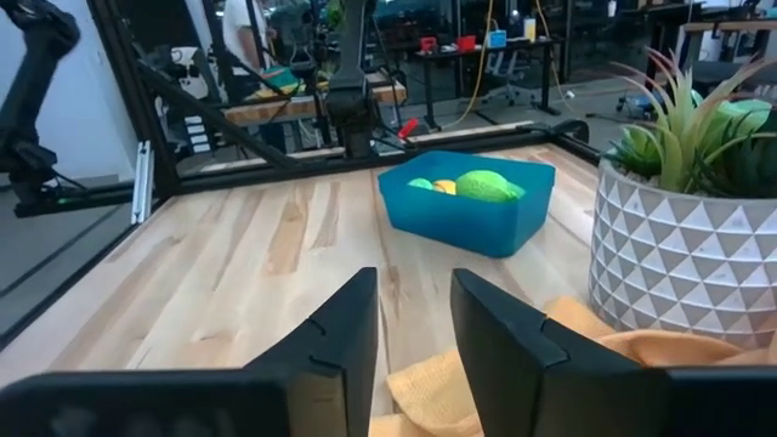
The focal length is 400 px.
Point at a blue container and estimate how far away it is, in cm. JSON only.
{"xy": [481, 226], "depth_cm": 41.3}
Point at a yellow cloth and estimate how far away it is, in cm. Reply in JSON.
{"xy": [430, 389], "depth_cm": 27.2}
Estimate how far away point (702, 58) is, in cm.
338.3
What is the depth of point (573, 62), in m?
4.517
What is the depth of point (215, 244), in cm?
52.8
